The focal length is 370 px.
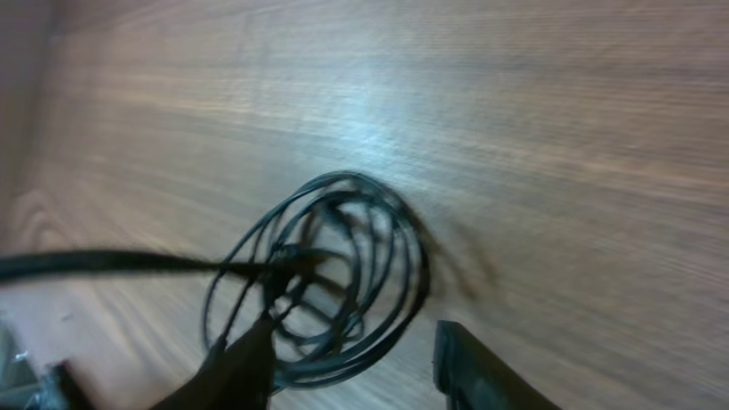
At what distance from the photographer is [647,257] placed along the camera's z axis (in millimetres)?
158

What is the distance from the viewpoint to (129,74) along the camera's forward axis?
1.562ft

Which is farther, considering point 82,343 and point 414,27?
point 82,343

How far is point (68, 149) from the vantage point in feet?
1.866

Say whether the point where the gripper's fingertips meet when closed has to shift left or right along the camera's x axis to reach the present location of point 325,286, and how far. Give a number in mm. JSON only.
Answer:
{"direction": "left", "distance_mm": 24}

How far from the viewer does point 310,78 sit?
287 mm

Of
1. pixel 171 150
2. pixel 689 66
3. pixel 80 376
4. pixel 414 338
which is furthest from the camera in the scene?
pixel 80 376

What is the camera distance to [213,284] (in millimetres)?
315

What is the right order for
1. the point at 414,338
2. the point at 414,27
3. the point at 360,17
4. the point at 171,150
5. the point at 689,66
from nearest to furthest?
1. the point at 689,66
2. the point at 414,338
3. the point at 414,27
4. the point at 360,17
5. the point at 171,150

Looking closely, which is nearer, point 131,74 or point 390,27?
point 390,27

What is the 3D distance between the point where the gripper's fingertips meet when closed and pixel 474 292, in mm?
120

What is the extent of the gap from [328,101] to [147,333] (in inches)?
11.95

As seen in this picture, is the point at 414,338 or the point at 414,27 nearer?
the point at 414,338

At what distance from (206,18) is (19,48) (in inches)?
21.87

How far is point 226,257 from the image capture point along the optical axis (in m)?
0.319

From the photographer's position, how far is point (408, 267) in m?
0.220

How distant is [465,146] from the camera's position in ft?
0.688

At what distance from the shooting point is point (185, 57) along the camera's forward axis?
1.312 feet

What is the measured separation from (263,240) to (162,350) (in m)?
0.175

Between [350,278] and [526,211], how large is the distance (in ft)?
0.379

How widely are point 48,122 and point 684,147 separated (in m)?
0.847

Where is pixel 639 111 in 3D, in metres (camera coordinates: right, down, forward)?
(0.126, -0.042, 0.165)

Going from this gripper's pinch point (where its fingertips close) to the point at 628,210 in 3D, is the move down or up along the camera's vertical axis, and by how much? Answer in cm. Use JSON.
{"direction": "up", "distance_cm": 3.2}

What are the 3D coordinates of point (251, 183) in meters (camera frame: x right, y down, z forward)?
(-0.092, -0.017, 0.311)

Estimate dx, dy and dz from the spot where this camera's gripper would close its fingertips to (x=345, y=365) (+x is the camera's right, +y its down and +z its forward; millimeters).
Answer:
(-9, 65, 134)

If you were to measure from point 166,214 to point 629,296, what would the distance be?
1.276 feet

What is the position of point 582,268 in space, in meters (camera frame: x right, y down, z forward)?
(0.103, 0.030, 0.171)
